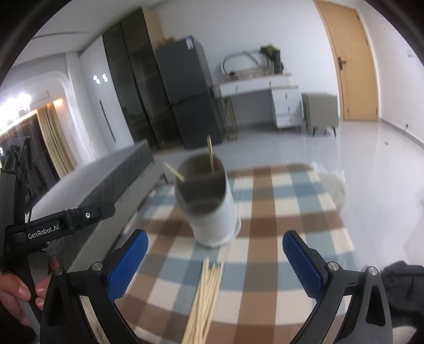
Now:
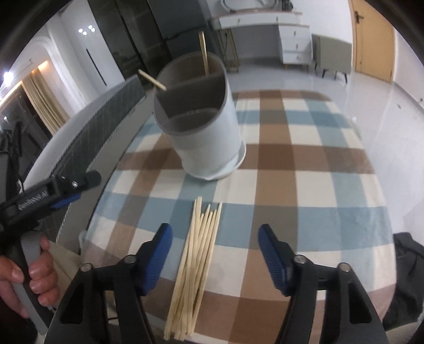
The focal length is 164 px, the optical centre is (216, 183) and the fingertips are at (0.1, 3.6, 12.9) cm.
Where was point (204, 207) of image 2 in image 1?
[211, 264]
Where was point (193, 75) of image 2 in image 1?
[203, 171]
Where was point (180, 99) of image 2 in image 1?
[194, 190]
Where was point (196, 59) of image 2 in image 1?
[205, 158]
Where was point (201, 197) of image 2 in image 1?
[208, 257]
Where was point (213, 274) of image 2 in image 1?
[218, 309]
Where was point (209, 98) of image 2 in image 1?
[214, 190]
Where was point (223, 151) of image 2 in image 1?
[224, 227]
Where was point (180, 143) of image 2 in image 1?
[195, 222]
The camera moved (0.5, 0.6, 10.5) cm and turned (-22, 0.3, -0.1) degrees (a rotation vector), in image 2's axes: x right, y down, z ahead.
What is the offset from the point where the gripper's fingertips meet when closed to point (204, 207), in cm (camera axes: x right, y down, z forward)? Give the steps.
Match in image 1: (211, 264)
Lens distortion: too large to triangulate
Depth ≈ 24.3 cm
Right of the camera = (x − centre x) × depth / focal length = (204 − 216) × 24.3 / 164 = -1.8 cm
Down from the camera = (y − centre y) × depth / focal length = (207 − 183) × 24.3 / 164 = 3.6 cm
From the fingertips = (right, down, depth) − fingertips = (-1.8, 3.6, 24.3) − (0.1, 3.6, 12.9) = (-1.9, 0.0, 11.4) cm
If I closed now, would that point be between the fingertips? no
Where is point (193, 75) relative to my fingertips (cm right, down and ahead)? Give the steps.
Match in image 1: (203, 171)
Lens distortion: too large to triangulate
Depth ≈ 20.8 cm
Right of the camera ≈ -3.4 cm
Down from the camera ≈ -16.5 cm
From the fingertips = (right, down, depth) − fingertips = (-3.4, -16.5, 20.8) − (0.1, 3.6, 12.9) = (-3.5, -20.1, 7.9) cm
If I closed now, would that point be between the fingertips? no
